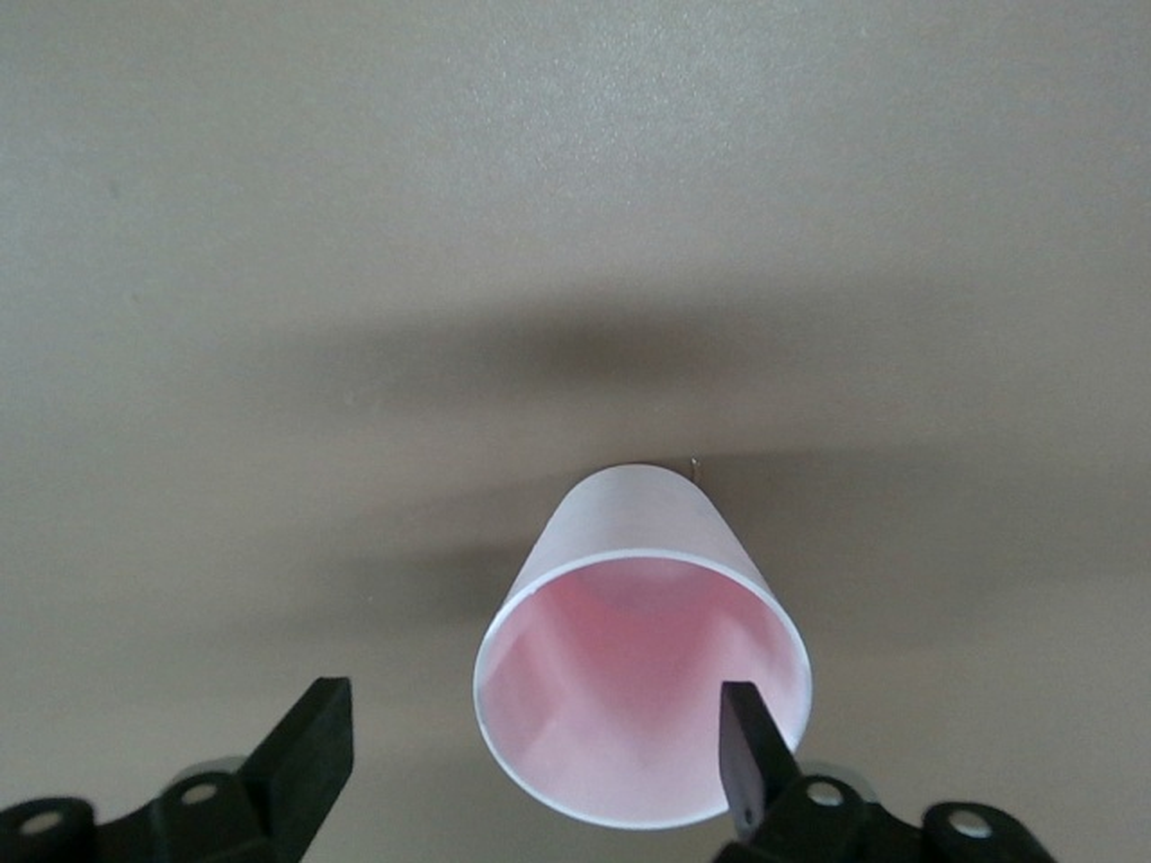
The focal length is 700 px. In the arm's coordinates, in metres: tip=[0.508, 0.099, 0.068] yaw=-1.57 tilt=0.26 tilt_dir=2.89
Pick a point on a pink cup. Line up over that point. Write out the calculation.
Pink cup: pixel (637, 606)
Going straight down, the gripper lands at: (552, 614)
Gap right in the image: about 0.024 m
Gap up in the image: about -0.020 m
Image right, in the arm's axes = (cos(yaw), sin(yaw)) = (cos(-1.57), sin(-1.57)) = (0.001, -1.000)
Image up, in the arm's axes = (-sin(yaw), cos(yaw)) = (1.000, 0.001)
Move = gap right * image right + gap up * image up = 0.024 * (0.001, -1.000) + (-0.020) * (1.000, 0.001) = (-0.020, -0.024) m
New position = tip + move = (0.508, 0.099) + (-0.020, -0.024) = (0.488, 0.075) m
Length of the move = sqrt((-0.020)^2 + (-0.024)^2) = 0.031 m
Lined up before moving (within 0.02 m)? 0.031 >= 0.02, so no
